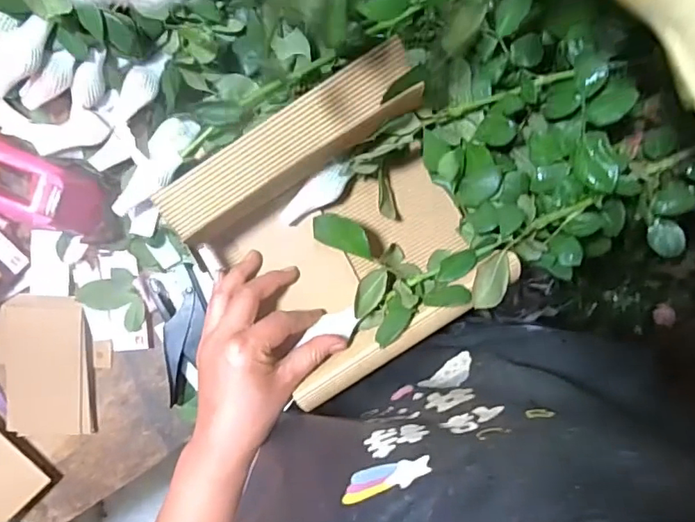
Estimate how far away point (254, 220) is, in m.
0.372
